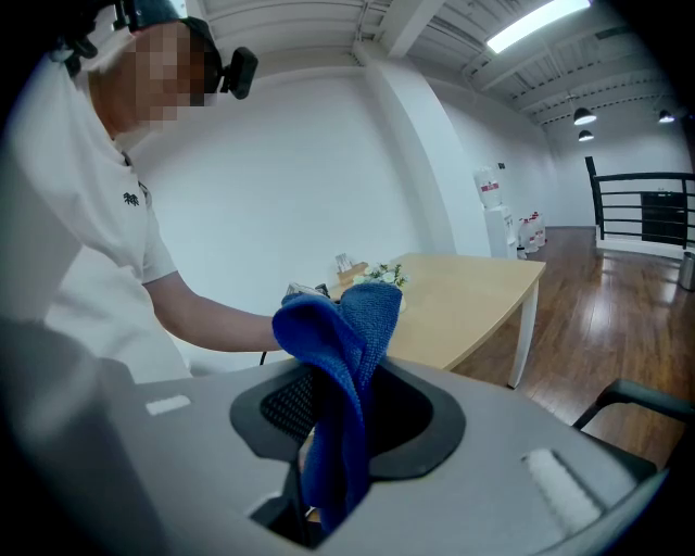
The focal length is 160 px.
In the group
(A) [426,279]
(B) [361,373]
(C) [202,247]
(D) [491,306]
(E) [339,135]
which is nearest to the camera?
(B) [361,373]

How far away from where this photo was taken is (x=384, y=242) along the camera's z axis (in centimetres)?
127.2

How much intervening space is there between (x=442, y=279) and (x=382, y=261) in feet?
2.141

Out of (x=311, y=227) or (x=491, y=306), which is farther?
(x=311, y=227)

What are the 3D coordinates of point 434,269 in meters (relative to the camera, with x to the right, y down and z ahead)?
(0.445, -0.035, 0.796)

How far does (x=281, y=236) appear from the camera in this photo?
1064 mm

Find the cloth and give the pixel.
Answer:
(345, 358)

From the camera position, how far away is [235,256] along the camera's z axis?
39.03 inches

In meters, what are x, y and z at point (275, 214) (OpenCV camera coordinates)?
(-0.510, -0.428, 1.031)

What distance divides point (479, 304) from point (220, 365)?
157.3cm

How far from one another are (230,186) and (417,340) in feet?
4.572

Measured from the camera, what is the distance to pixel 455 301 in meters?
0.484

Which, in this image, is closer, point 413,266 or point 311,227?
point 413,266

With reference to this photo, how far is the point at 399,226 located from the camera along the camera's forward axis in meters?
1.287

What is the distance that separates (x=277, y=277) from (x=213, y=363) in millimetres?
845

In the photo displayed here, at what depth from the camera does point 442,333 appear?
15.13 inches

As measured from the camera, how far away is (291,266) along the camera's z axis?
1107mm

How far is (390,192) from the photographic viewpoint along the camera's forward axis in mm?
1231
